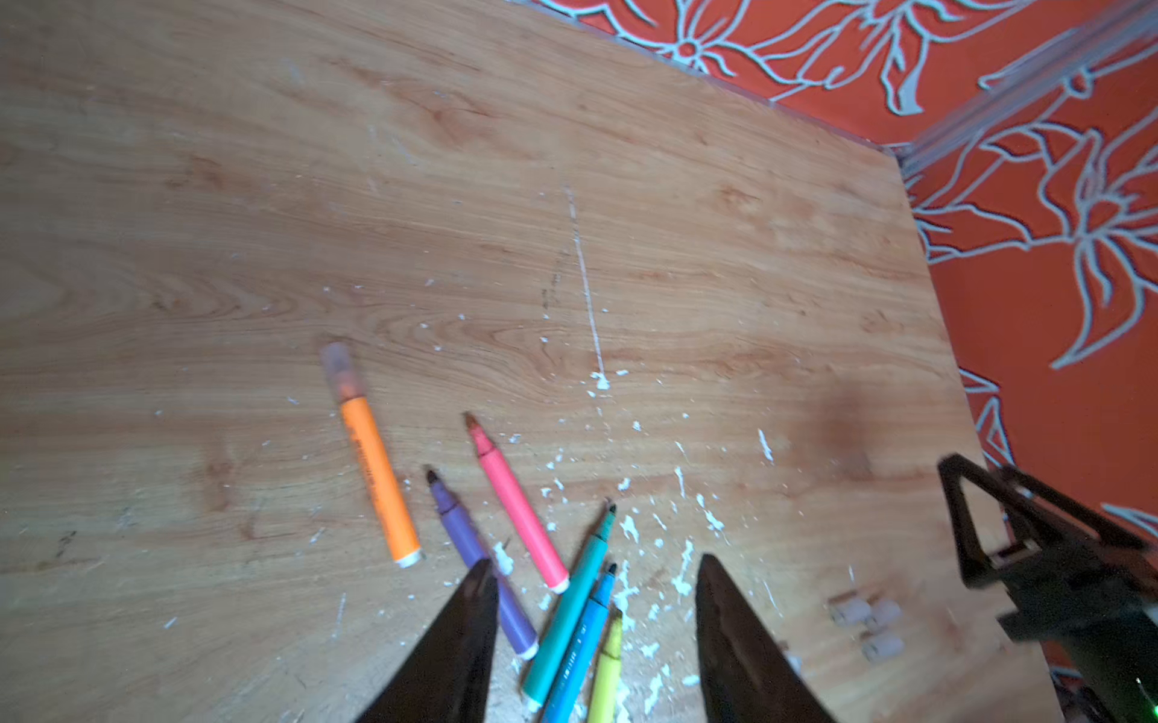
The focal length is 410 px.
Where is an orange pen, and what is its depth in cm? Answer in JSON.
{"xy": [344, 380], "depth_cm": 25.3}
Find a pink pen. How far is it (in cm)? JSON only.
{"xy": [528, 528], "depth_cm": 27.1}
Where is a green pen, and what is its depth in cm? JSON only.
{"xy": [552, 649], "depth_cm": 25.6}
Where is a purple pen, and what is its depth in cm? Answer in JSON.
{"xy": [456, 518], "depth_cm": 25.4}
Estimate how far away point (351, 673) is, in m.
0.225
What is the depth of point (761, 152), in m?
0.507
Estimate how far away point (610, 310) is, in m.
0.357
